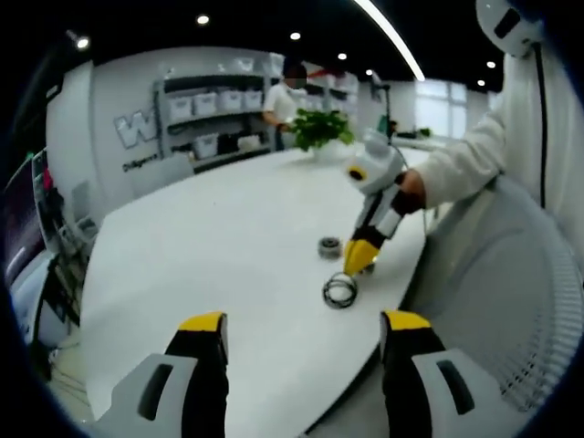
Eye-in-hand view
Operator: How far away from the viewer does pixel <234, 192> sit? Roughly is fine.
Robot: Around 0.67 metres.
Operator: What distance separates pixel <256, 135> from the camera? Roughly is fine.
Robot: It's roughly 2.58 metres from the lens.
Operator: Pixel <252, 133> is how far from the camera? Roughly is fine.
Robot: It's about 2.84 metres away.
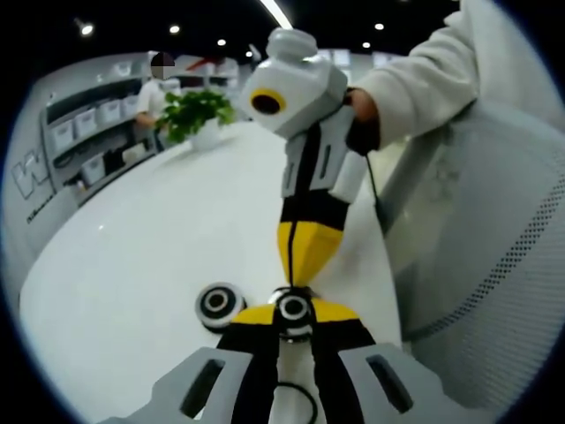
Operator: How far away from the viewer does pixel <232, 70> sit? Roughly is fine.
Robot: Around 3.30 metres.
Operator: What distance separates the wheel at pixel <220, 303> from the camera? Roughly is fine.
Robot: It's roughly 0.13 metres from the lens.
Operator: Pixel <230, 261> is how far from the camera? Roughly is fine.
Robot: It's about 0.19 metres away.
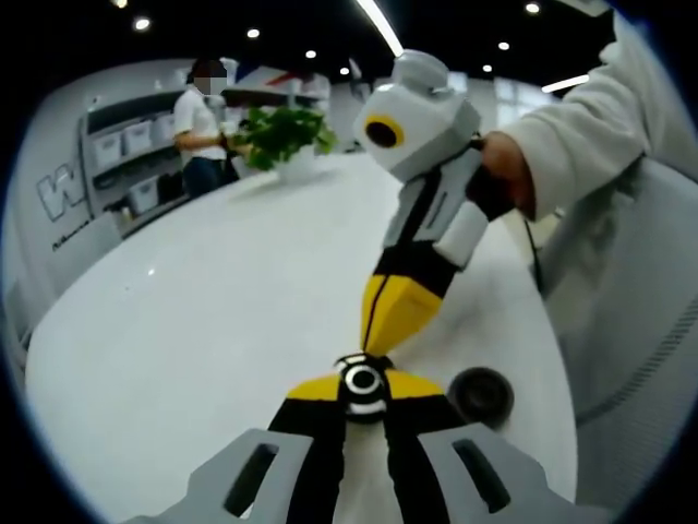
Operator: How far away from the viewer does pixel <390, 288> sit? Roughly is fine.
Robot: Around 0.13 metres.
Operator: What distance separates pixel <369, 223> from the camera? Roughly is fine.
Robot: It's roughly 0.37 metres from the lens.
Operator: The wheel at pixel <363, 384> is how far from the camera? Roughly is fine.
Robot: It's about 0.12 metres away.
